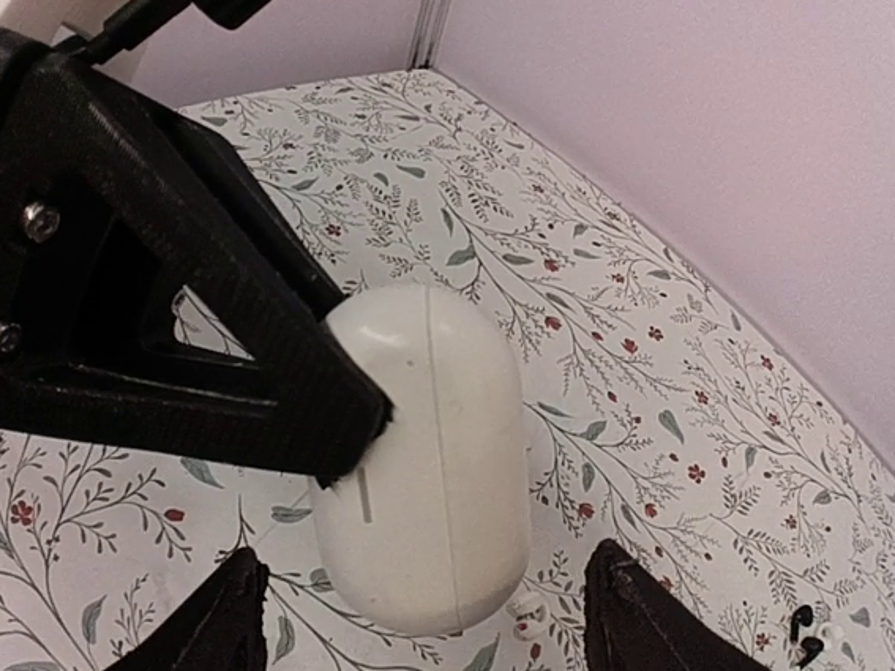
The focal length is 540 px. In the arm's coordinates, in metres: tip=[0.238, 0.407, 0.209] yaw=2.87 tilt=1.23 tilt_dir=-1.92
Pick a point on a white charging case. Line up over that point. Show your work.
White charging case: at (423, 529)
Where the gripper would land: (423, 572)
Offset right in the image ≈ -0.005 m
Offset up in the image ≈ 0.002 m
Image right, in the arm's axes = (cos(yaw), sin(yaw)) = (cos(2.87), sin(2.87)) = (-0.963, 0.268)
Image up, in the arm's axes = (-sin(yaw), cos(yaw)) = (-0.268, -0.963)
Move = offset right × image right + offset up × image up = -0.005 × (-0.963, 0.268) + 0.002 × (-0.268, -0.963) = (0.004, -0.003) m
Target = tip + move = (0.238, 0.407) + (0.004, -0.003) = (0.242, 0.404) m
Length of the move = √(0.004² + (-0.003)²) = 0.005 m
Lined up before moving (within 0.02 m)? 0.005 < 0.02, so yes
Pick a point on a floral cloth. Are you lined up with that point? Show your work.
Floral cloth: at (684, 442)
Where the gripper would land: (423, 572)
Offset right in the image ≈ 0.256 m
Offset up in the image ≈ 0.153 m
Image right, in the arm's axes = (cos(yaw), sin(yaw)) = (cos(2.87), sin(2.87)) = (-0.963, 0.268)
Image up, in the arm's axes = (-sin(yaw), cos(yaw)) = (-0.268, -0.963)
Move = offset right × image right + offset up × image up = 0.256 × (-0.963, 0.268) + 0.153 × (-0.268, -0.963) = (-0.288, -0.079) m
Target = tip + move = (0.238, 0.407) + (-0.288, -0.079) = (-0.050, 0.328) m
Length of the move = √((-0.288)² + (-0.079)²) = 0.299 m
Lined up (within 0.02 m)? 0.299 ≥ 0.02, so no
